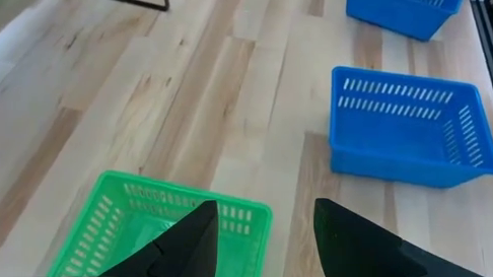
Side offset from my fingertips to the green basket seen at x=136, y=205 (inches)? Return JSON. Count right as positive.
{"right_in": -4.2}

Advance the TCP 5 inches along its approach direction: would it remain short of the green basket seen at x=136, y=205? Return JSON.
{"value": true}

